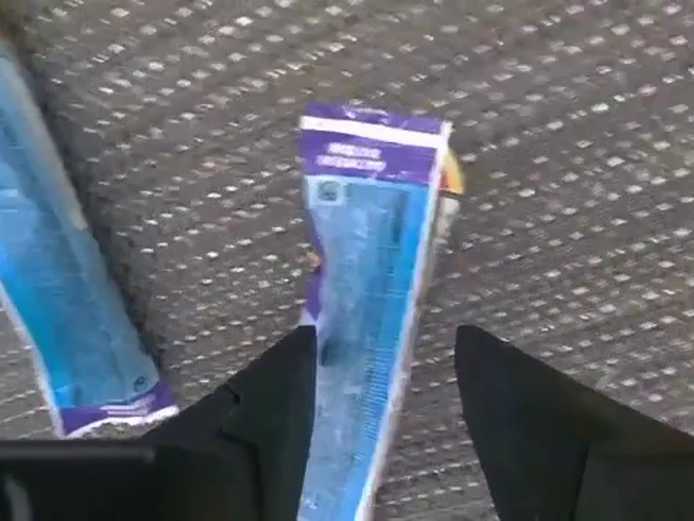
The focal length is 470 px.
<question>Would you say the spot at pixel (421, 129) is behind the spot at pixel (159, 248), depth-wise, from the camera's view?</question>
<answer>No</answer>
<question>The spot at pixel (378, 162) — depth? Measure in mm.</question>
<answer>102</answer>
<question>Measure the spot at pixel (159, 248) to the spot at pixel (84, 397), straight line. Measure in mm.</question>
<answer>44</answer>
